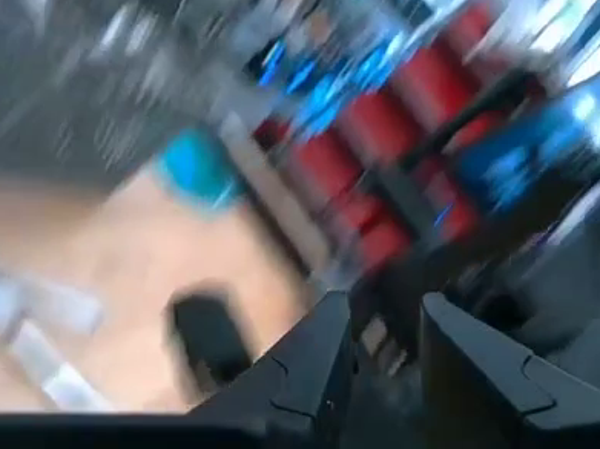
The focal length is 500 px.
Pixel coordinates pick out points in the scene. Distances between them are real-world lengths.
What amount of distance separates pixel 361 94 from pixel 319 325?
2.453 m

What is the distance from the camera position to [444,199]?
1207mm

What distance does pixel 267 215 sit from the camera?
72.1 centimetres

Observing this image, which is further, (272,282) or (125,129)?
(272,282)

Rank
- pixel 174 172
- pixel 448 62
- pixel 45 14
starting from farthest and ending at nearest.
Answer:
pixel 448 62 → pixel 174 172 → pixel 45 14

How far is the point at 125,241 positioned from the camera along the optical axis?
434mm

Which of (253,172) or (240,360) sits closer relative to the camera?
(240,360)

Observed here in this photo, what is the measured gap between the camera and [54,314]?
32.5cm

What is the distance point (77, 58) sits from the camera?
0.307 m

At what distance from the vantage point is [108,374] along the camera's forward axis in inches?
12.90

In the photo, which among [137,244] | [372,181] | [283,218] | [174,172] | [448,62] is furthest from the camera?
[448,62]

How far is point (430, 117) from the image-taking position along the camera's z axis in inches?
89.54

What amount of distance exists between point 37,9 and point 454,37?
2256mm

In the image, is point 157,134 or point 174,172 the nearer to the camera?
point 157,134

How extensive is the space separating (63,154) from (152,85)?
83 millimetres

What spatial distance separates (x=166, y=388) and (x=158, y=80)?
8.70 inches

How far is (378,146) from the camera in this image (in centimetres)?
236.7

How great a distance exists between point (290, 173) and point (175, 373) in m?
2.169

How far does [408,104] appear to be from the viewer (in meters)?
2.319

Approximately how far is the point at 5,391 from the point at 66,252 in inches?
4.87

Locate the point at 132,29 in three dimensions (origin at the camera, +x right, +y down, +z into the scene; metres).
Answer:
(-0.122, -0.144, 0.379)

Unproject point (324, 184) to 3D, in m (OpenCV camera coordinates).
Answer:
(0.126, -0.196, 2.461)

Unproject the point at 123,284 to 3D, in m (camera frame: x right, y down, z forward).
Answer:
(-0.136, 0.047, 0.397)
